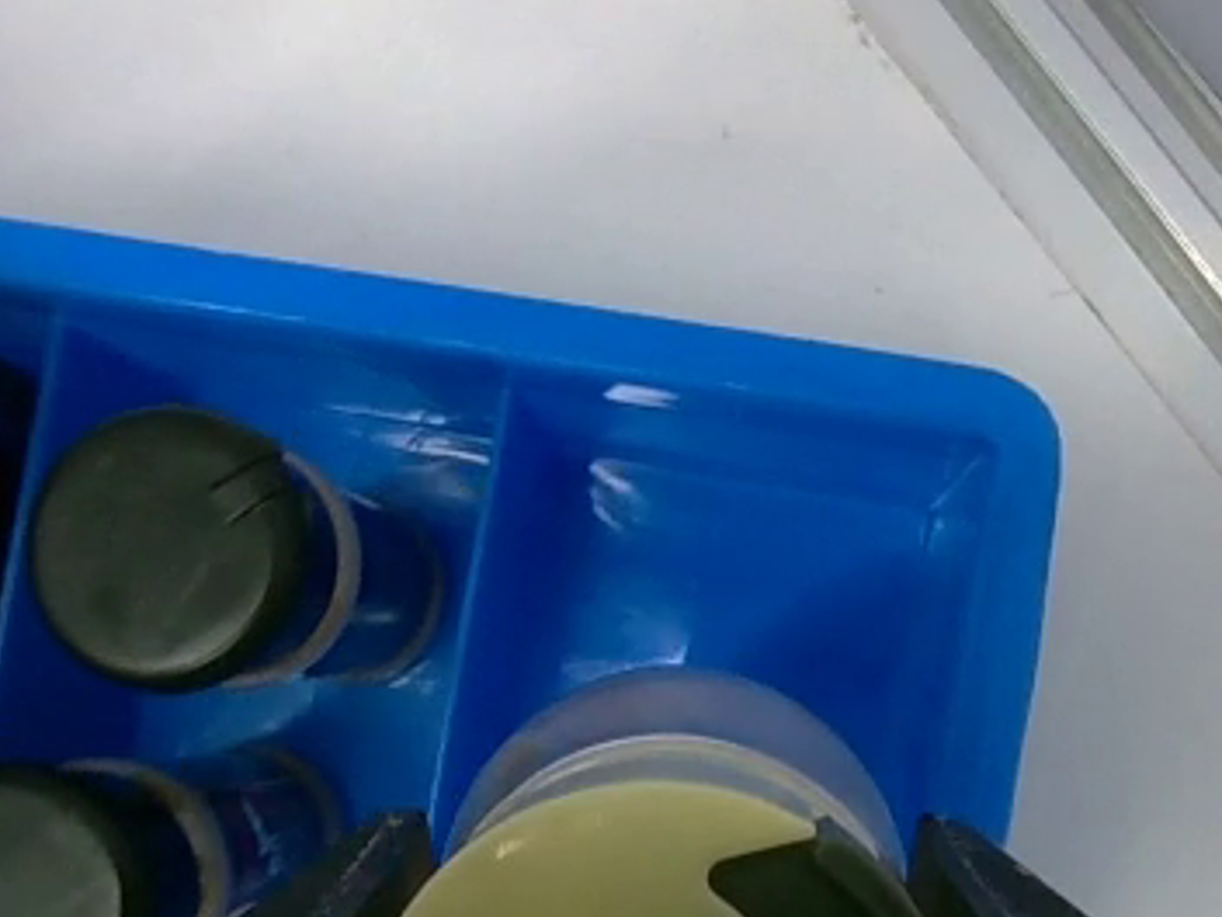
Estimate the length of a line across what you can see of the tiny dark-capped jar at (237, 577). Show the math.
Physical size: about 3.6 cm
Edges: (237, 425), (237, 682)
Apparent size = 682 - 425 = 257 px
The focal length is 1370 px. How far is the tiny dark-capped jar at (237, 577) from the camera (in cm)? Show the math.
Depth = focal length * physical size / apparent size = 1370 * 3.6 / 257 = 19.2 cm
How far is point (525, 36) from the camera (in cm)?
30.1
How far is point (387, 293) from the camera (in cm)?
21.3
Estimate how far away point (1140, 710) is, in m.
0.286
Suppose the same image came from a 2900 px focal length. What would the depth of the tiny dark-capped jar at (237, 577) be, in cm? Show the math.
Depth = focal length * physical size / apparent size = 2900 * 3.6 / 257 = 40.6 cm
